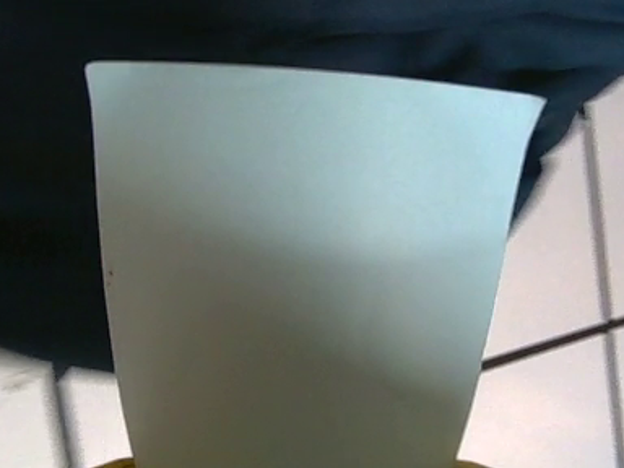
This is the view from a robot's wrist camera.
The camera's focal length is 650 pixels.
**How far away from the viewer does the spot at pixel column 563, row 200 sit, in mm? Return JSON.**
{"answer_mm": 237}

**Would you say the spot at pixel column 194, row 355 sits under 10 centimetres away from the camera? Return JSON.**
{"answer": true}

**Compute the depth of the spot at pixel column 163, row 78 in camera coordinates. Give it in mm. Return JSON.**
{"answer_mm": 64}

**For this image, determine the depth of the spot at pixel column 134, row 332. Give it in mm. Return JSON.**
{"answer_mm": 76}

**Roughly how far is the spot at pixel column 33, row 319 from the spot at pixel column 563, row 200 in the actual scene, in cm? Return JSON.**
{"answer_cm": 18.3}

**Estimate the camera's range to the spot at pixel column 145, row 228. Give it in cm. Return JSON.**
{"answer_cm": 7.0}

